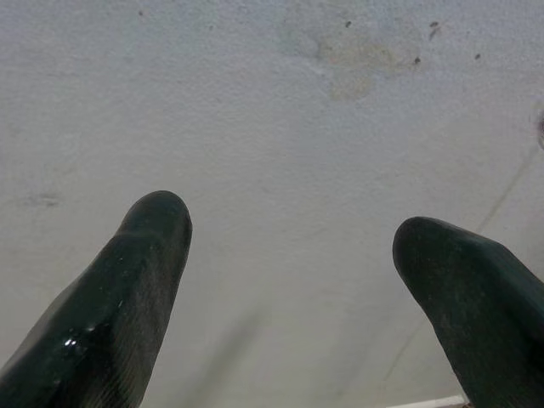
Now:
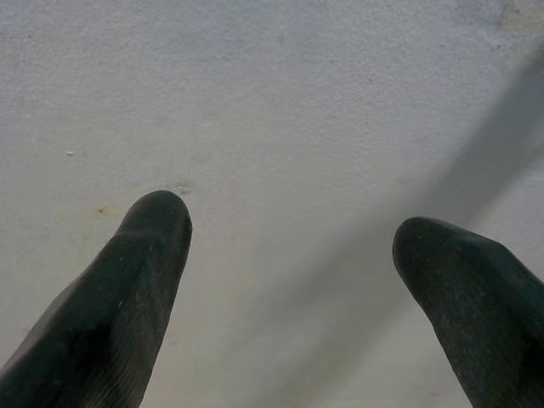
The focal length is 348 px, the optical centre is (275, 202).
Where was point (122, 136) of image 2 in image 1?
out of view
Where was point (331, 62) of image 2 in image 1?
[179, 82]
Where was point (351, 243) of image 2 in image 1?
[229, 250]
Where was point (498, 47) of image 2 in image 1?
[323, 75]
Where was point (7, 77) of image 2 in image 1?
out of view
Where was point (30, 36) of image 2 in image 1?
out of view
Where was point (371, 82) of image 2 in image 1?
[218, 101]
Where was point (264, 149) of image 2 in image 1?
[129, 160]
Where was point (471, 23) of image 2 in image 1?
[296, 54]
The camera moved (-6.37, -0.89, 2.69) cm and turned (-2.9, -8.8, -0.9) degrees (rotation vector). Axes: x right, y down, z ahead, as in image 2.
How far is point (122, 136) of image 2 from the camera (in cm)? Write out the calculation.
Match in image 1: out of view, so can't triangulate
Depth by eye: about 24.5 cm
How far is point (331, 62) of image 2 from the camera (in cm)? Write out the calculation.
Match in image 1: (179, 82)
Lens distortion: small
Corrected for the turn = (179, 82) rotated by (2.9, 8.8, 0.9) degrees = (235, 65)
Parallax in x = 235 - 331 = -96 px
Pixels from centre = 235 - 275 = -40 px
Depth = (focal length * move right - pixels from centre * move ahead) / parallax = (348 * (-6.37) - (-40) * 2.69) / (-96) = (-2216.76 - (-107.6)) / (-96) = -2109.16 / (-96) = 22.0 cm
